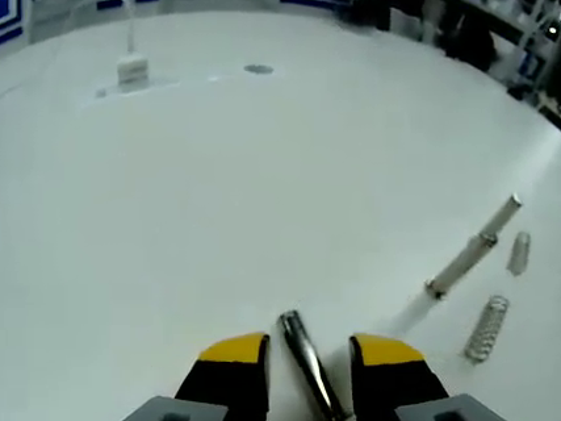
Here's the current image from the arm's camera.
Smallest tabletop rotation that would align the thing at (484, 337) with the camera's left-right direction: 43°
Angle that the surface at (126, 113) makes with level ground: 0°
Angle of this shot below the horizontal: 47°
